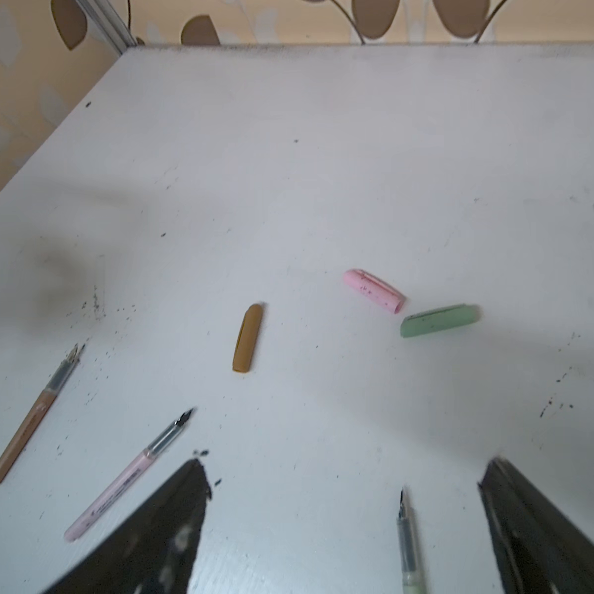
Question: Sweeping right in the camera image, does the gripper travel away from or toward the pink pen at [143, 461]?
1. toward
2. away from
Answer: 2.

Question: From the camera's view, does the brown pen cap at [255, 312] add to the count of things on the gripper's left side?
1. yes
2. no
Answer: 1.

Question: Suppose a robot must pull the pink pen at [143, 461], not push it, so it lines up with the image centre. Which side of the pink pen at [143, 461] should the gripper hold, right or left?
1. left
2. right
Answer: 2.

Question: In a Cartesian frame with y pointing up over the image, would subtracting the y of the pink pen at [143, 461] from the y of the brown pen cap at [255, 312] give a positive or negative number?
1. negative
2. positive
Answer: 2.

